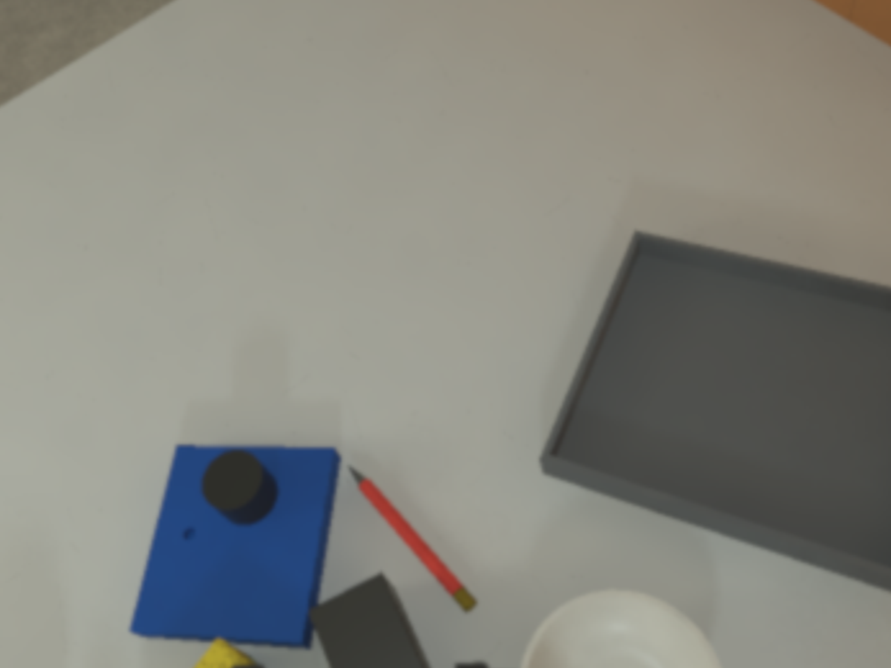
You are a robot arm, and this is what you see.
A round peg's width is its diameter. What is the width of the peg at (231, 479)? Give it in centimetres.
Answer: 3.6
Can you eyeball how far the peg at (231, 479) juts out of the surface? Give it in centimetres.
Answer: 2.5
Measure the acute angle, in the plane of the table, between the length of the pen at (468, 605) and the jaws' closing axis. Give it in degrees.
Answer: 51
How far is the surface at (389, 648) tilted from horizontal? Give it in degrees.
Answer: 0
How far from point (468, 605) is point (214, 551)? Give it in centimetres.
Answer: 14.6
